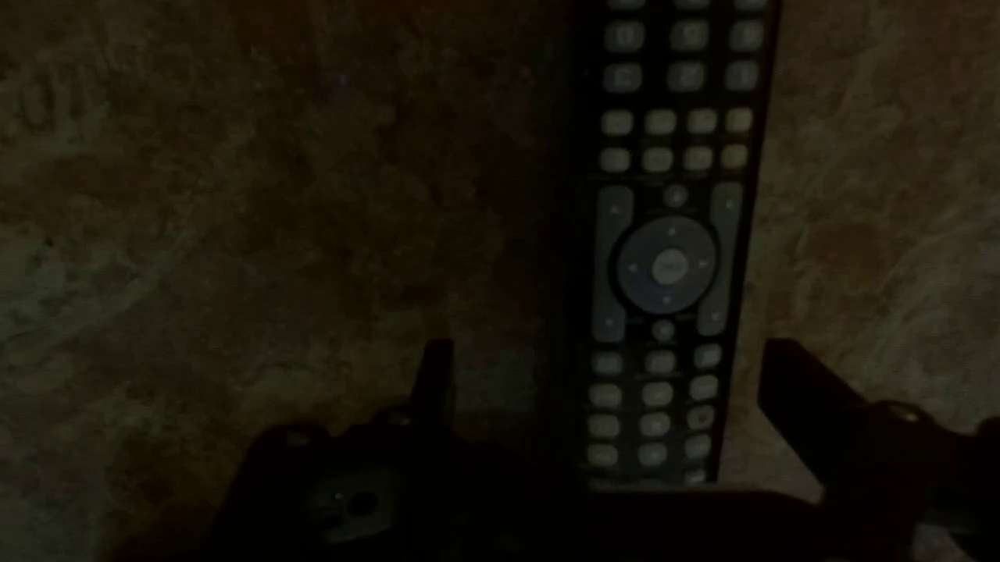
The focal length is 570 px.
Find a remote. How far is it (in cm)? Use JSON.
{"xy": [678, 53], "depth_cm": 12.0}
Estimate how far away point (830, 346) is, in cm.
19.2
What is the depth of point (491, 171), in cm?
15.7
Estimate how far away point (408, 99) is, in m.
0.148
